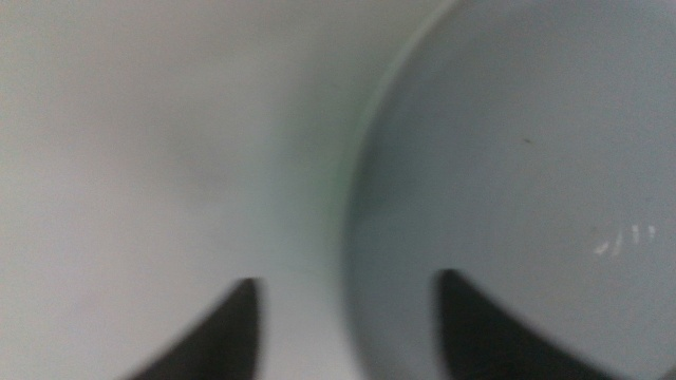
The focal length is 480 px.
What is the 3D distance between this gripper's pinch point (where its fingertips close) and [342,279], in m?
0.044

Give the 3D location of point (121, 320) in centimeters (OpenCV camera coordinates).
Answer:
(-6.7, 4.1, 15.0)

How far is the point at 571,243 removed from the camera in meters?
0.178

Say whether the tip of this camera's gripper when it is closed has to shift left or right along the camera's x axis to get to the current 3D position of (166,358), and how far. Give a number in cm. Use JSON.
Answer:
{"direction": "left", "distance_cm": 3.3}

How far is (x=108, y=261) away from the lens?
146mm

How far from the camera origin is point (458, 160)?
0.163m

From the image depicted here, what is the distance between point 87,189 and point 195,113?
39mm

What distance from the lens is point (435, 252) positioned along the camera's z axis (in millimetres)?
165

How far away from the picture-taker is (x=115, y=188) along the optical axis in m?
0.144

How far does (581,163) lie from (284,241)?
111 millimetres

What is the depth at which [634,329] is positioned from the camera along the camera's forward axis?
18.7 cm

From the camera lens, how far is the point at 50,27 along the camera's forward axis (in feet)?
0.440

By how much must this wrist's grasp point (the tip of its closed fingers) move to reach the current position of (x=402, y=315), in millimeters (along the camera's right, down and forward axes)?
(18, 12, 44)

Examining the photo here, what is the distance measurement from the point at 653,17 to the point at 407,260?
0.118 m

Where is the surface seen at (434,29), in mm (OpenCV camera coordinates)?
(31, -52, 155)

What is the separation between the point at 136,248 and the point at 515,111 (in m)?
0.132

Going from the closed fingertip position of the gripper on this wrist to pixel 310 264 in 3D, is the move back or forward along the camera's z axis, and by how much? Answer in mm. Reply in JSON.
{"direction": "forward", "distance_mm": 43}

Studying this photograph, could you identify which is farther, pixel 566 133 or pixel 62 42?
pixel 566 133

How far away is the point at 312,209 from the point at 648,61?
133 mm

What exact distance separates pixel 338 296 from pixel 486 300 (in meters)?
0.074

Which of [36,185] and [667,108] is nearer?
[36,185]

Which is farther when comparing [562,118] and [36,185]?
[562,118]

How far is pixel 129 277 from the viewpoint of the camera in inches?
5.85

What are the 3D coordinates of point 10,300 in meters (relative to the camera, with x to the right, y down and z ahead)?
(-0.096, 0.032, 0.140)

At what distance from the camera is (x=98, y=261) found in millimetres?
146
